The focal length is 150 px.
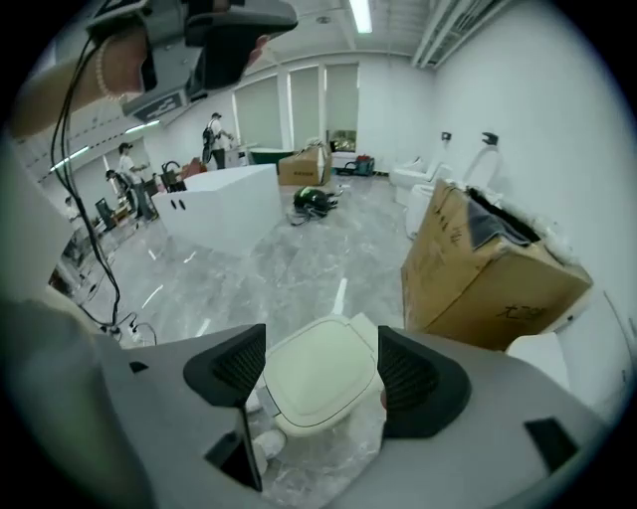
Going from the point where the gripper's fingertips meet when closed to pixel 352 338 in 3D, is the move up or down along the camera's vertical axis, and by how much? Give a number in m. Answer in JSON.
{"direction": "down", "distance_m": 0.151}

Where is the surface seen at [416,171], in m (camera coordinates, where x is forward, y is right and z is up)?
(2.150, 1.697, 1.420)

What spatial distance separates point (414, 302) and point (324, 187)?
7.374 feet

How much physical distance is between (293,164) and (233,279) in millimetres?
2163

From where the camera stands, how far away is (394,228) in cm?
142.7

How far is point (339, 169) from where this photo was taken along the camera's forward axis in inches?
128.54

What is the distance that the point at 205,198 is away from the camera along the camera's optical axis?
0.851 meters

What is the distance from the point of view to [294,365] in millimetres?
285

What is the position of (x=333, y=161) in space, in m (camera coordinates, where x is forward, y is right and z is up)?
(3.283, 0.371, 2.211)

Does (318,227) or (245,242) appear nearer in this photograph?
(245,242)

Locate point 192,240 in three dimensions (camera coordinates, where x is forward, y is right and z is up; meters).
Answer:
(1.290, -1.302, 0.137)

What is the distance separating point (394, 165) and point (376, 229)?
1858 millimetres

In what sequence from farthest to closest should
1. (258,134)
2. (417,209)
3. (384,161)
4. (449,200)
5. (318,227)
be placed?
(258,134) > (384,161) > (318,227) > (417,209) > (449,200)

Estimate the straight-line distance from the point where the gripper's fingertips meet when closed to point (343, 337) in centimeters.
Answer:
27.7

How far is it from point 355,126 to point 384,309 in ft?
12.204

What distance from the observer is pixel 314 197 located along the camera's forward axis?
62.22 inches

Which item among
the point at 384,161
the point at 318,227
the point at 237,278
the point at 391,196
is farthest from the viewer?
the point at 384,161

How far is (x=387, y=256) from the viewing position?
1.109 meters

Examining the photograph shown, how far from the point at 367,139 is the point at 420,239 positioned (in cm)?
322.2

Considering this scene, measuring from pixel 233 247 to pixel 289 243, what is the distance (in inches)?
17.74

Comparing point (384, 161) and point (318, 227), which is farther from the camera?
point (384, 161)

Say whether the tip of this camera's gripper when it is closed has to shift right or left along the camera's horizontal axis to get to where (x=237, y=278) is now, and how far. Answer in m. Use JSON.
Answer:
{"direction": "left", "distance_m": 0.559}

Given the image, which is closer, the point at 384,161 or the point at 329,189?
the point at 329,189

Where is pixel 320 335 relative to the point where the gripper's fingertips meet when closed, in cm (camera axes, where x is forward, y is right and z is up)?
(22.8, 1.3, -14.4)

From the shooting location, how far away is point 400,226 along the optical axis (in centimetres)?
145.9

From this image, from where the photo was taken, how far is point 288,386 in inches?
9.88

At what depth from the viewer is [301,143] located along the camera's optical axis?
10.871 ft
